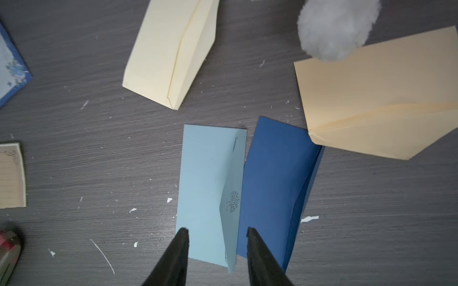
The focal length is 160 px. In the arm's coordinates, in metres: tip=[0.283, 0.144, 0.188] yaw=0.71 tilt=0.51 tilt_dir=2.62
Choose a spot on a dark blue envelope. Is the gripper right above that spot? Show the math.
Dark blue envelope: pixel (283, 159)
Going straight down, the gripper lands at: (240, 179)
Error right in the image ≈ 0.068 m
Error up in the image ≈ 0.032 m
Image right, in the arm's axes = (cos(yaw), sin(yaw)) = (cos(0.71), sin(0.71)) = (0.758, 0.652)
Image up, in the arm's axes = (-sin(yaw), cos(yaw)) = (-0.652, 0.758)
Move = error right × image right + error up × image up = 0.068 × (0.758, 0.652) + 0.032 × (-0.652, 0.758) = (0.031, 0.069) m
Goal = tip + move = (0.283, 0.144) + (0.031, 0.069) = (0.314, 0.213) m
Distance to move = √(0.031² + 0.069²) = 0.076 m
Lined up (within 0.02 m)? 0.076 ≥ 0.02, so no
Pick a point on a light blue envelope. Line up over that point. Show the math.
Light blue envelope: pixel (213, 146)
Going straight down, the gripper lands at: (240, 179)
Error right in the image ≈ -0.045 m
Error up in the image ≈ 0.050 m
Image right, in the arm's axes = (cos(yaw), sin(yaw)) = (cos(0.71), sin(0.71)) = (0.758, 0.652)
Image up, in the arm's axes = (-sin(yaw), cos(yaw)) = (-0.652, 0.758)
Move = error right × image right + error up × image up = -0.045 × (0.758, 0.652) + 0.050 × (-0.652, 0.758) = (-0.067, 0.009) m
Goal = tip + move = (0.283, 0.144) + (-0.067, 0.009) = (0.216, 0.153) m
Distance to move = √((-0.067)² + 0.009²) = 0.068 m
Lined up before moving (within 0.02 m)? 0.068 ≥ 0.02, so no
